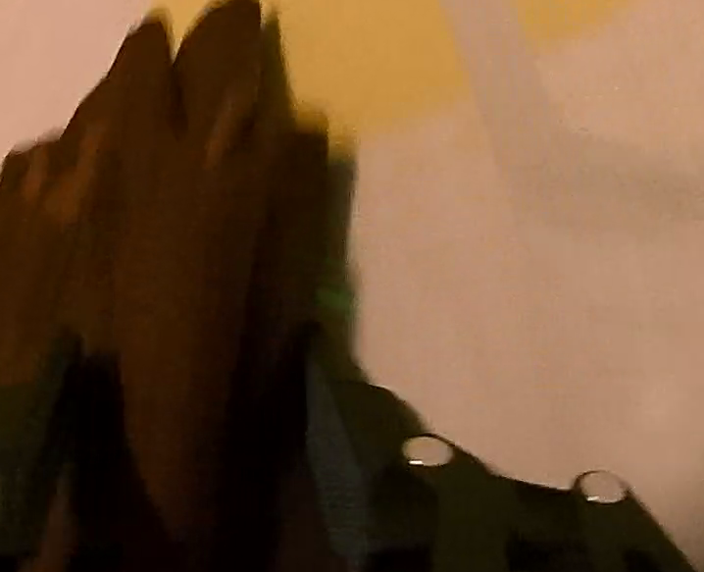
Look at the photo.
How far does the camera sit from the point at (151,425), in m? About 0.106 m
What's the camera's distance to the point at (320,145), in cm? About 12.5 cm
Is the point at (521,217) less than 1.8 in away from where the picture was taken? No
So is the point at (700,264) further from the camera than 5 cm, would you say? Yes
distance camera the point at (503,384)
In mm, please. About 97 mm
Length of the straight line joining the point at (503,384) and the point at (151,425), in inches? About 2.5 in
